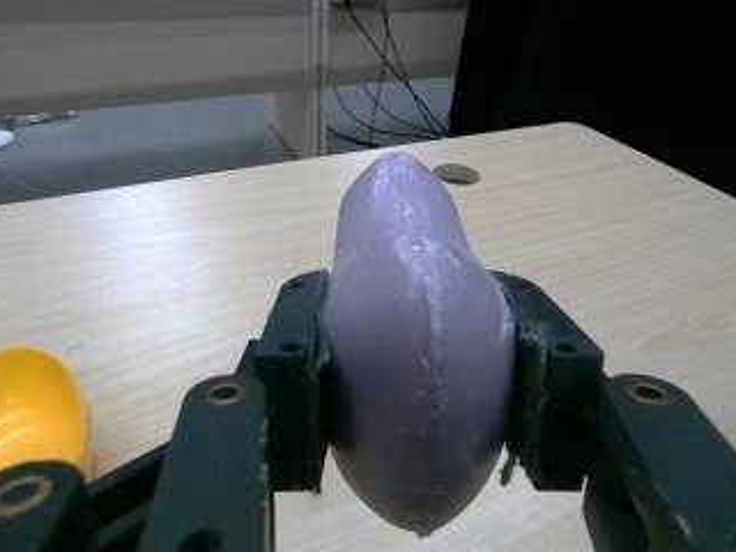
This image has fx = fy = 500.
Query: If I'm looking through this camera, how far away is the table @ (166, 251) (centimetres)?
Result: 39.1
Query: Estimate how far from the lens the smooth lilac eggplant-shaped toy @ (415, 346) is. I need it in centimetres.
Result: 7.1
Query: What depth would a depth sensor at the camera report for pixel (557, 219) (centimetres)?
Result: 47.1
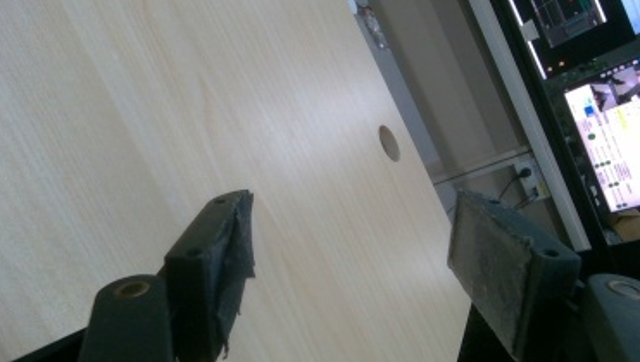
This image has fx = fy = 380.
Query: If I'm looking through this camera, how far away is the lit monitor @ (633, 130) (centimetres)?
Result: 126.2
Query: Estimate how far from the lens pixel (200, 259) is. I need it in centimetres.
Result: 6.7
Query: What depth would a depth sensor at the camera report for pixel (207, 283) (centimetres)?
Result: 6.8
